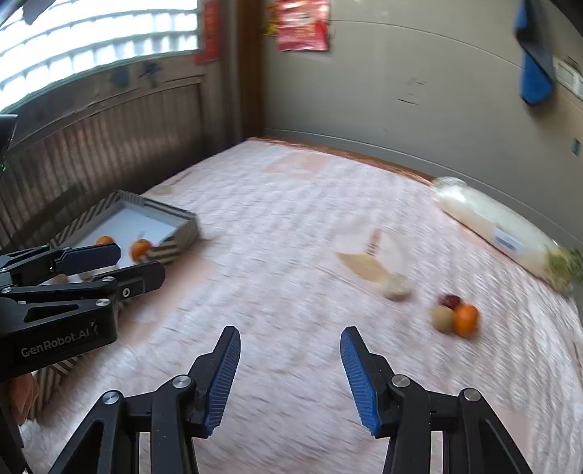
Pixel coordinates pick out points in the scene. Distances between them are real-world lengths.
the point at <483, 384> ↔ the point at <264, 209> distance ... 14.1 inches
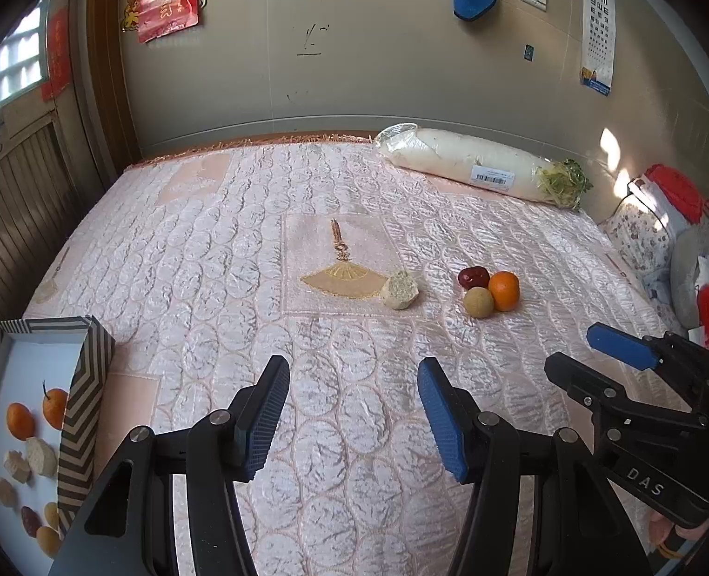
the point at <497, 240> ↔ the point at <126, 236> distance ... 17.3 inches
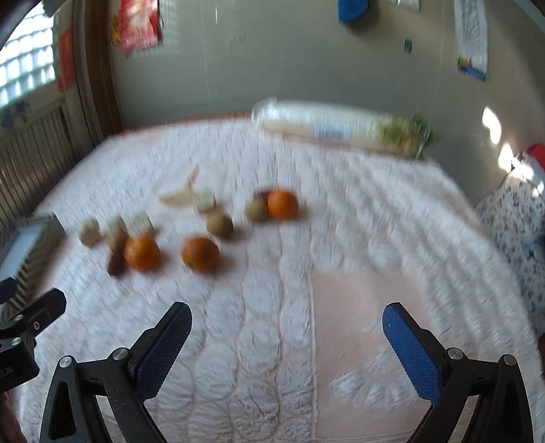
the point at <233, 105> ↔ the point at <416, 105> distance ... 25.4 inches
